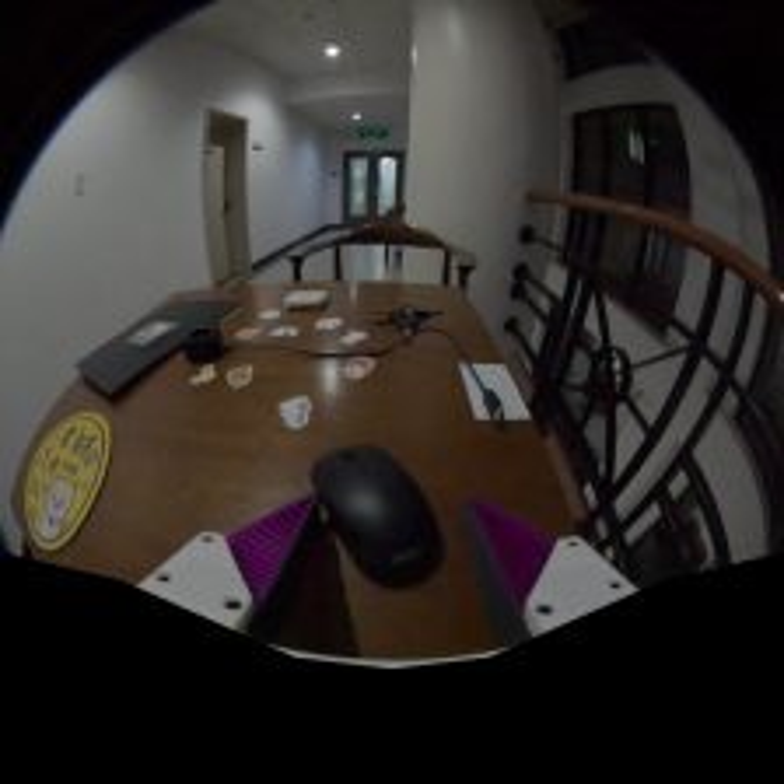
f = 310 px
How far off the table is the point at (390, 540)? It's 33 millimeters up.
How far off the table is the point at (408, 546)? It's 30 millimeters up.
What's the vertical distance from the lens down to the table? It's 187 millimeters up.
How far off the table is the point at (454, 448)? It's 0 millimeters up.
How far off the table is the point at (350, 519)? Its height is 28 millimeters.
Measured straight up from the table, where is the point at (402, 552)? It's 30 millimeters up.
